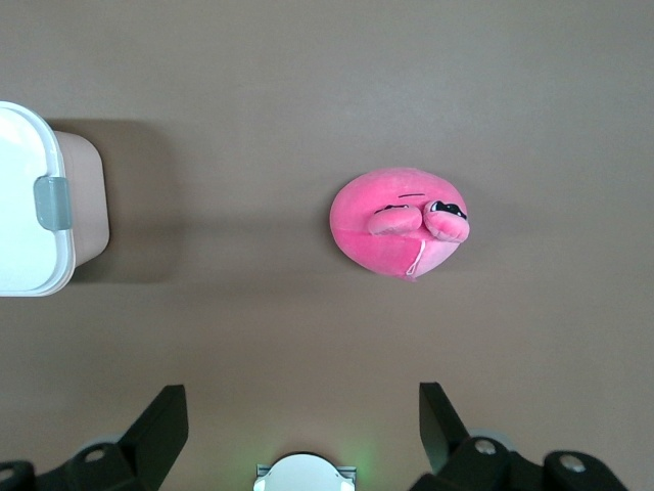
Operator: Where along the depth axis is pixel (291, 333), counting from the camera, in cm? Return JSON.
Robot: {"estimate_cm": 67.6}
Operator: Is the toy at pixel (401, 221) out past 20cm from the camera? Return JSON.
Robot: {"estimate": true}
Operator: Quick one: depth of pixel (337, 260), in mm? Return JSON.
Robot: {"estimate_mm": 645}
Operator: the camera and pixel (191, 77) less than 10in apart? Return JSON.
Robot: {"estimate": false}
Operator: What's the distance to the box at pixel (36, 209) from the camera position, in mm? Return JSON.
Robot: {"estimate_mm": 477}
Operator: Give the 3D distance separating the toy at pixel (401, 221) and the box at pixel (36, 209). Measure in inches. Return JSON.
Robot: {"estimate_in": 17.3}
